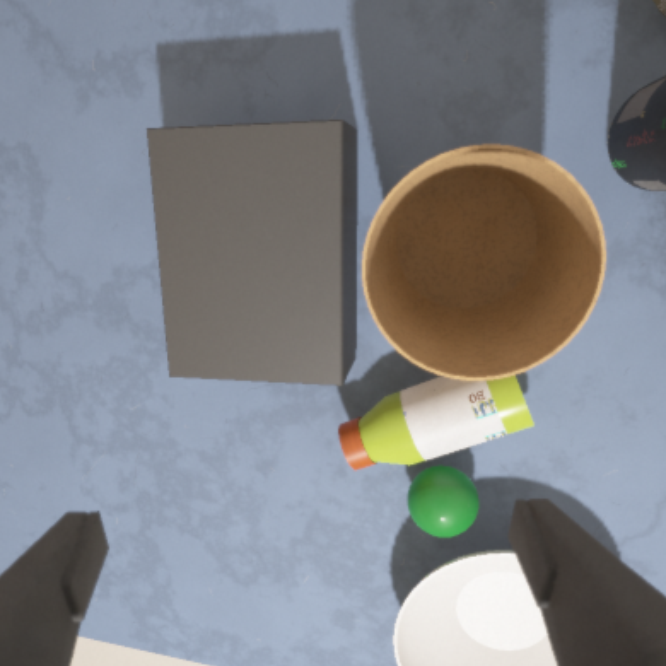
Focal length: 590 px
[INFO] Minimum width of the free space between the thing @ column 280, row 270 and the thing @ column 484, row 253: 19 millimeters
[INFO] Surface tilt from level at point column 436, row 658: 42 deg
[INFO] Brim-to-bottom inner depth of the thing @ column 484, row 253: 120 millimeters
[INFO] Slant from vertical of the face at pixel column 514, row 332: 1 deg
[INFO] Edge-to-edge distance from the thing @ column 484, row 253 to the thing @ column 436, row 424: 25 millimeters
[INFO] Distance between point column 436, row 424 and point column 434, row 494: 46 millimeters
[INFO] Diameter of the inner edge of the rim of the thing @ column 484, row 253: 82 millimeters
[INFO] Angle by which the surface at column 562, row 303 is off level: 89 deg
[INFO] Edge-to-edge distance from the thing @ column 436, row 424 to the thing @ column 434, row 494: 9 millimeters
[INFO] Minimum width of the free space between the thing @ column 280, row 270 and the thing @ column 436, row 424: 26 millimeters
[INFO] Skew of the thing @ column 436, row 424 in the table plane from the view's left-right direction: 24 deg
